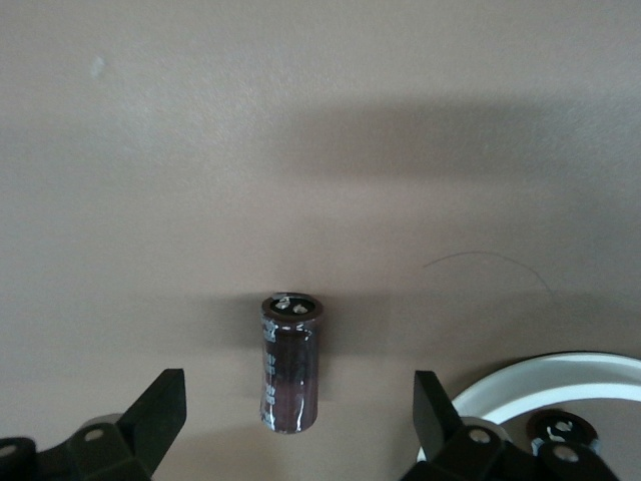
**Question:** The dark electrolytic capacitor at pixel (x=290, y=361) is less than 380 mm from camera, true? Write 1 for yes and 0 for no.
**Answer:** 1

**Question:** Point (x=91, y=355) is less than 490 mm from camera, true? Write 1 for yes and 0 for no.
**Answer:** 1

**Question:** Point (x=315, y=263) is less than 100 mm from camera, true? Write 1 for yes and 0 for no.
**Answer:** 0

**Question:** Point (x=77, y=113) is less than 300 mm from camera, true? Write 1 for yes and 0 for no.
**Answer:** 1

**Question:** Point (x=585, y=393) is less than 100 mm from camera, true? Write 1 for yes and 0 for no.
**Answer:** 0

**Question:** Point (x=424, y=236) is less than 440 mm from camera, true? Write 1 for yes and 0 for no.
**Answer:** 1

